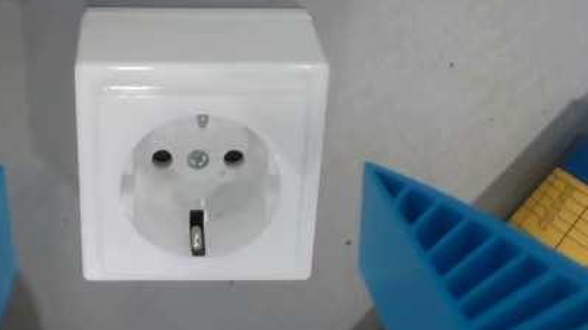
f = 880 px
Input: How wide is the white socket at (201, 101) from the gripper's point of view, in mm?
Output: 61 mm.
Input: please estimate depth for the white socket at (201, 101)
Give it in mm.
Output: 213 mm.
